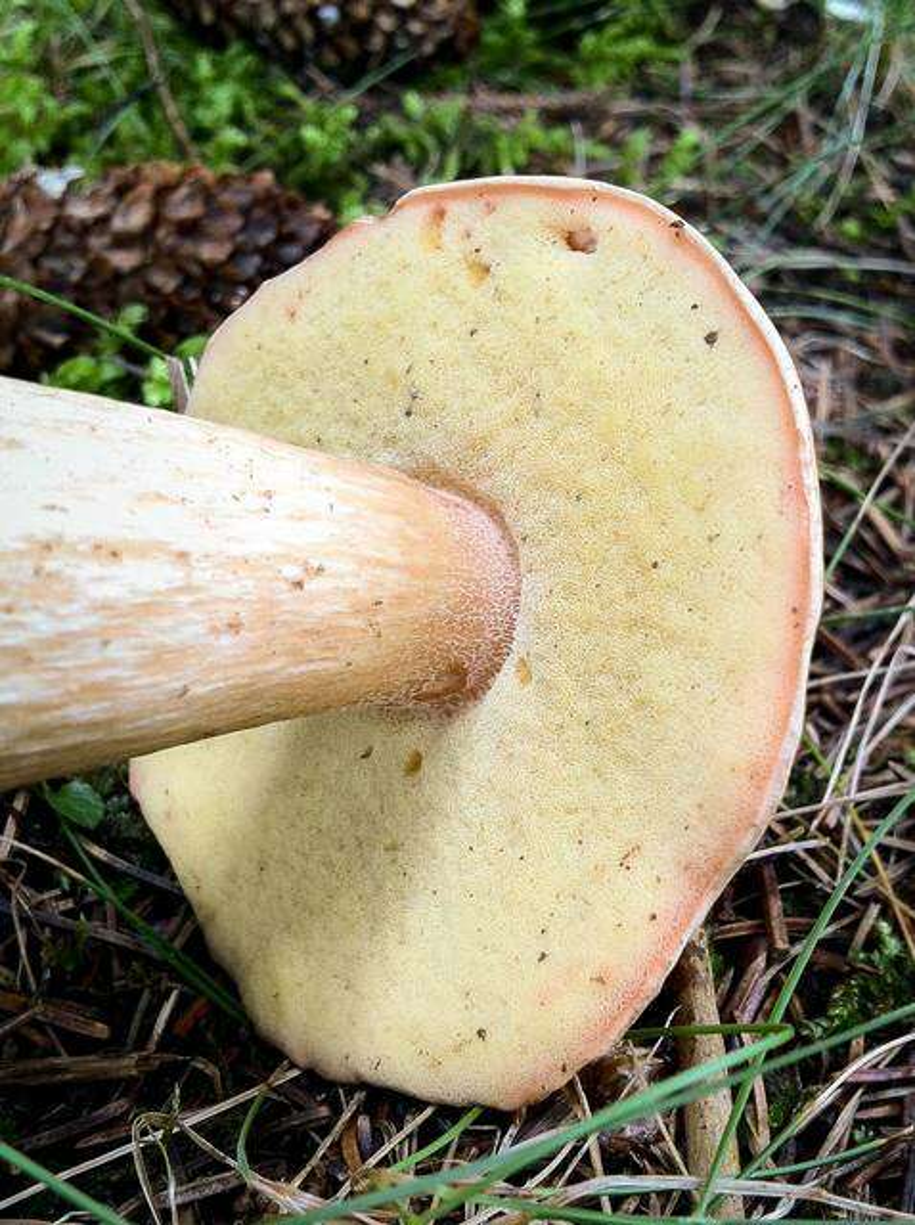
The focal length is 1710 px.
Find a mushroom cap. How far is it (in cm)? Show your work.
Position in the image: (600, 676)
Opposite edges: (431, 1097), (607, 186)
Size in the image = sqrt((607 - 431)**2 + (1097 - 186)**2) = 928 px
Actual size ~ 11.2 cm
Distance = focal length * actual size / size in the image = 1710 * 11.2 / 928 = 20.6 cm
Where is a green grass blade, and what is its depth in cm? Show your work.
Position in the image: (156, 938)
Opposite edges: (62, 822), (244, 1024)
Size in the image = sqrt((244 - 62)**2 + (1024 - 822)**2) = 272 px
Actual size ~ 3.7 cm
Distance = focal length * actual size / size in the image = 1710 * 3.7 / 272 = 23.3 cm
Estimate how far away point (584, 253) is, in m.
0.201
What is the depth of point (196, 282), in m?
0.282
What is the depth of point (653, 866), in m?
0.196
